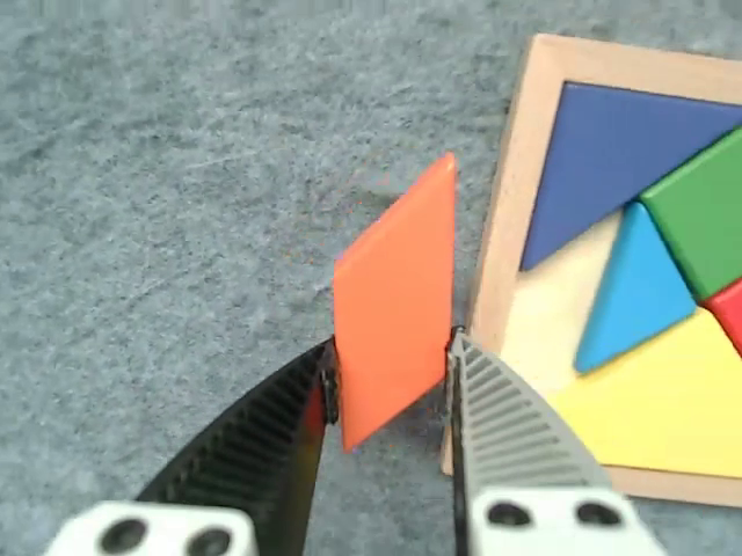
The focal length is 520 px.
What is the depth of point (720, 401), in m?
0.143
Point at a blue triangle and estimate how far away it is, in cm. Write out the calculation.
Location: (637, 291)
Edges: (599, 284), (689, 315)
Span in pixels = sqrt((689 - 599)^2 + (315 - 284)^2) = 95 px
Actual span: about 2.4 cm
Depth = focal length * actual span / span in pixels = 520 * 2.4 / 95 = 13.1 cm
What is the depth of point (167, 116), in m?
0.136
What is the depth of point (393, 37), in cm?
13.0
